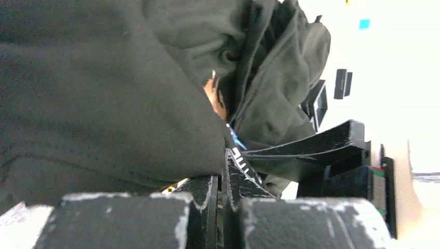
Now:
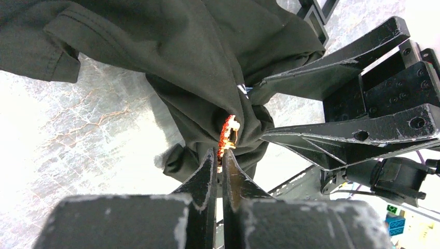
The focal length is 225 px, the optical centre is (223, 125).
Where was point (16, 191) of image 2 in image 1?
out of view
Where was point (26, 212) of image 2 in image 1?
out of view
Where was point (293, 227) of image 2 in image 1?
on the gripper
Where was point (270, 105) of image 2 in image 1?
hidden
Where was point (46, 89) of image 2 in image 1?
hidden
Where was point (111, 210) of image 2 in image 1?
on the gripper
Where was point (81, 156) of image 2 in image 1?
out of view
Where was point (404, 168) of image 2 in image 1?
out of view
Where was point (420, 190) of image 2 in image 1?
out of view
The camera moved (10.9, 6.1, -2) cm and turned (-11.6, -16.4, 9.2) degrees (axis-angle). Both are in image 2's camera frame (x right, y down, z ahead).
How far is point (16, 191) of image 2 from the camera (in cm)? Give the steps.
In image 1: out of view, so can't triangulate
Depth by eye ≈ 18.8 cm
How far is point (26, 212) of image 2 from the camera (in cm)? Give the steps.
In image 1: out of view, so can't triangulate
Depth by eye ≈ 19.5 cm
